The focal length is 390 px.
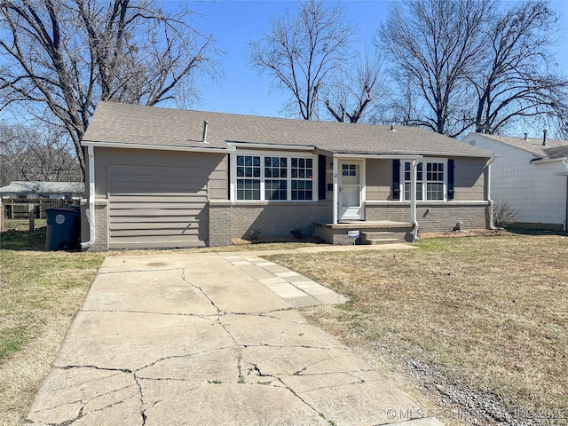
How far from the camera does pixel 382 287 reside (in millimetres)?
6164

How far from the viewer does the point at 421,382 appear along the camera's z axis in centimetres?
308

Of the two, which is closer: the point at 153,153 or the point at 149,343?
the point at 149,343

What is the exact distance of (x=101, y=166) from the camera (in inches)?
404

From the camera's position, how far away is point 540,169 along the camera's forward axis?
57.3ft

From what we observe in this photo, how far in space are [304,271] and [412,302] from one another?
101 inches

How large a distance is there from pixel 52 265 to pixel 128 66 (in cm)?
1446

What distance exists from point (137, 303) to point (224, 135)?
8163mm

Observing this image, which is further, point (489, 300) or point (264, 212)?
point (264, 212)

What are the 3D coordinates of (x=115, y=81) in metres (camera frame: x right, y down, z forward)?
(-8.64, -6.77, 20.06)

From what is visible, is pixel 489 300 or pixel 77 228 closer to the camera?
pixel 489 300

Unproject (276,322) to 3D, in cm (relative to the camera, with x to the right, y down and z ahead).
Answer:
(-9, 126, 450)

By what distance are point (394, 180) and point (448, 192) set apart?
2403 millimetres

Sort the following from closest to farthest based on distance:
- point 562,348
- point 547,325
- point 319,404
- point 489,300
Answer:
point 319,404 < point 562,348 < point 547,325 < point 489,300

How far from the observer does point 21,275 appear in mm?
6871

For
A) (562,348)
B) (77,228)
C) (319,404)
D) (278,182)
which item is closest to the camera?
(319,404)

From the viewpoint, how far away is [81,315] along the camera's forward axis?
15.4 ft

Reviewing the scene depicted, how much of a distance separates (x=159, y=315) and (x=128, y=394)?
194cm

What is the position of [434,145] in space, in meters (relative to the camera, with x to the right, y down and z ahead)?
(5.84, -2.63, 15.16)

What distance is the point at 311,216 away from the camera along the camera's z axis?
1293cm

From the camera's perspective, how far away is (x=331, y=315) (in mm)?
4789

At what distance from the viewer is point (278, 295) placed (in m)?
5.71

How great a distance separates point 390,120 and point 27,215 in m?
26.2
